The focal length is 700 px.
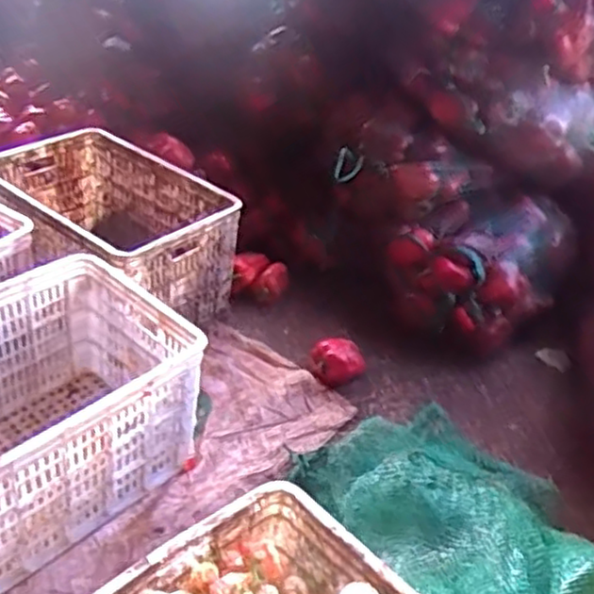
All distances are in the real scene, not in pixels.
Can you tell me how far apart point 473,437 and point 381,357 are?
0.282 metres

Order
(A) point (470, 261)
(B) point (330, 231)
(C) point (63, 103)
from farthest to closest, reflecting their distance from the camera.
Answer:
(C) point (63, 103) > (B) point (330, 231) > (A) point (470, 261)

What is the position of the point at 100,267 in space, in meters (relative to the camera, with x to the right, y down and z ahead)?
(-0.363, -0.054, 1.286)

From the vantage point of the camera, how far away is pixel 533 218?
1.679 metres

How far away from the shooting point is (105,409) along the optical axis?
99.2 centimetres

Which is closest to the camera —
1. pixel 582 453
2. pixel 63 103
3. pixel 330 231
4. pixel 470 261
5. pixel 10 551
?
pixel 10 551

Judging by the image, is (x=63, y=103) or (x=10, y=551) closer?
(x=10, y=551)

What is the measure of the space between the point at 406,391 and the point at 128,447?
2.174 ft

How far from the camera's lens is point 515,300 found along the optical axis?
1521 mm

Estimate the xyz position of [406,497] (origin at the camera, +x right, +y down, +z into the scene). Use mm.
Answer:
(171, 313, 1087)

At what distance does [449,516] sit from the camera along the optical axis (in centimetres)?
105.2

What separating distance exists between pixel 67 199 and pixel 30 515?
0.974 meters

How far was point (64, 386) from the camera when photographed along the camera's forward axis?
55.02 inches

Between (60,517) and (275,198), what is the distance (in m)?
0.937

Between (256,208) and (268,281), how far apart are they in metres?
0.220

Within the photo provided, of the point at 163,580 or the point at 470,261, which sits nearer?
the point at 163,580

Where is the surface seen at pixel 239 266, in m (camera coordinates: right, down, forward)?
(-0.136, -0.071, 1.671)

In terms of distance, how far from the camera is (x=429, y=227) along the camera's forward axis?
168.9cm

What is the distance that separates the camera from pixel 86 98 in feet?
6.978

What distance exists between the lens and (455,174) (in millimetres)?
1591

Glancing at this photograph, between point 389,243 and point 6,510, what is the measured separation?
1.066 m

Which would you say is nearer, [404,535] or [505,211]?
[404,535]

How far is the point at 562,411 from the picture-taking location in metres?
1.527
